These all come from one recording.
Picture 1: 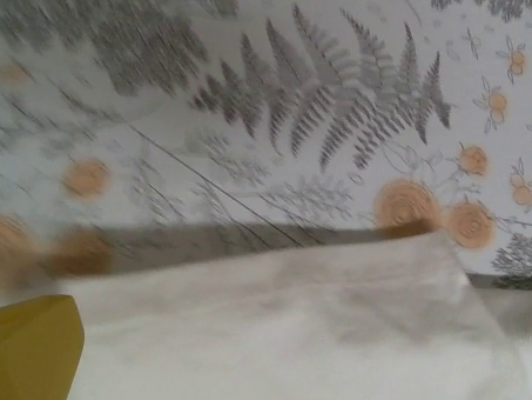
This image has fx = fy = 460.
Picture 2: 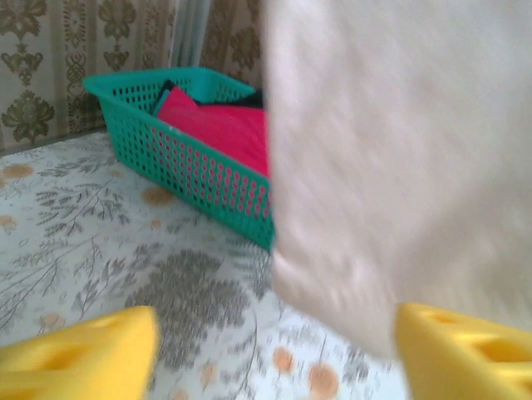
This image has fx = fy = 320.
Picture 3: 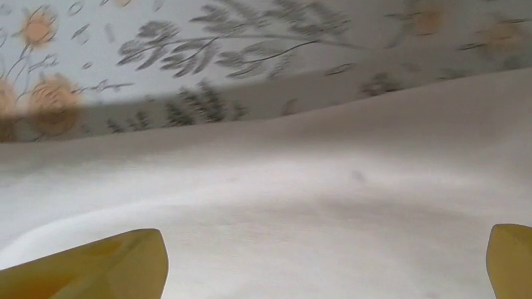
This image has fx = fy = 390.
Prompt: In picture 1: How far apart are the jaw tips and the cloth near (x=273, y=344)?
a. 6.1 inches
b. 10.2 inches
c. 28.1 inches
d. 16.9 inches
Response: a

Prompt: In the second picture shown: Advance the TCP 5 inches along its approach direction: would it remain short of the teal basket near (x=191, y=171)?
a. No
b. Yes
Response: b

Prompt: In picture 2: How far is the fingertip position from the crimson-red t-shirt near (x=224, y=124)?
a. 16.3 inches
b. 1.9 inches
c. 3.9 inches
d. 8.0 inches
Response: a

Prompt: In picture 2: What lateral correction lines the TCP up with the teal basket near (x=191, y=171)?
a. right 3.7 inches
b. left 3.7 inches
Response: b

